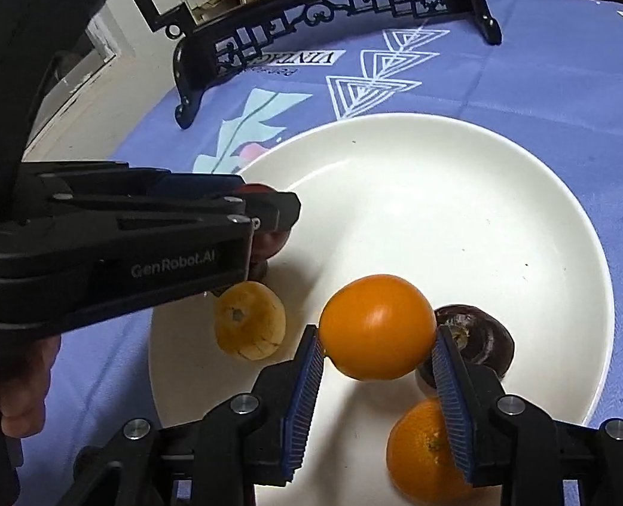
| depth reading for the spot at (266, 294) (cm) | 19.3 |
| depth at the spot at (174, 201) (cm) | 10.7 |
| line length the spot at (174, 201) to the spot at (163, 136) (cm) | 38.0 |
